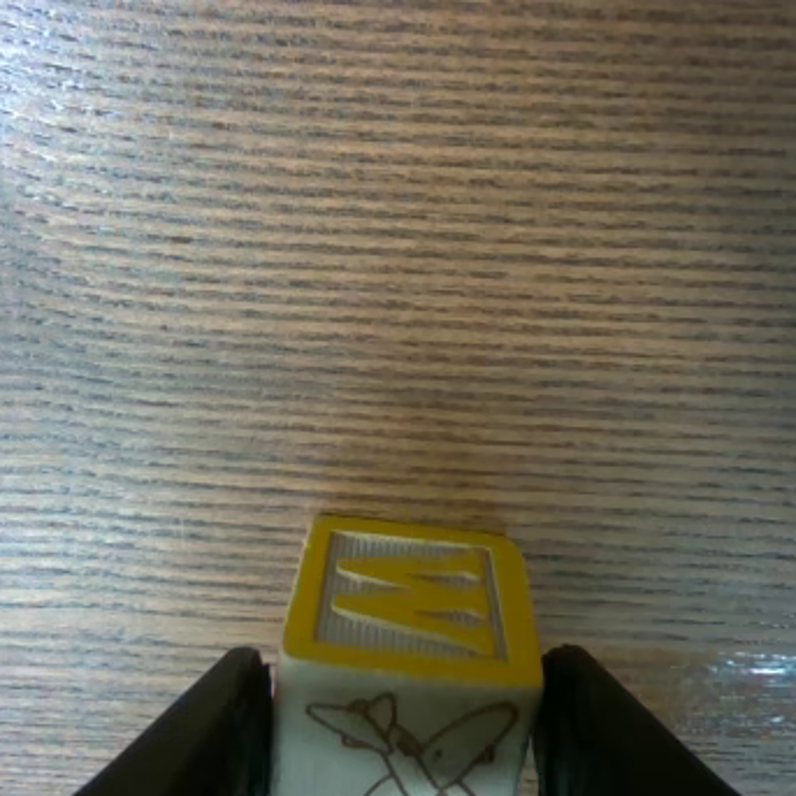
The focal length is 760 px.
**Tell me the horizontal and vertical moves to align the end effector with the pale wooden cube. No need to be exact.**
0.00 m right; 0.01 m up

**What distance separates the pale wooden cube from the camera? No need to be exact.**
approx. 0.08 m

